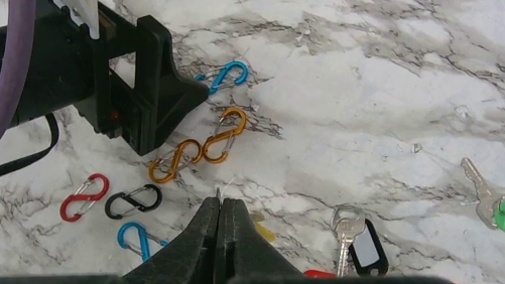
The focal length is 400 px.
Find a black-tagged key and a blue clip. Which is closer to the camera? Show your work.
Black-tagged key: at (367, 255), depth ≈ 26.8 cm
Blue clip: at (143, 236), depth ≈ 32.1 cm
Depths: 26.8 < 32.1
Closer to the camera: black-tagged key
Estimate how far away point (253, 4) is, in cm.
37.7
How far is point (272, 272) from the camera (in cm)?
7.9
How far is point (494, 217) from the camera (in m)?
0.269
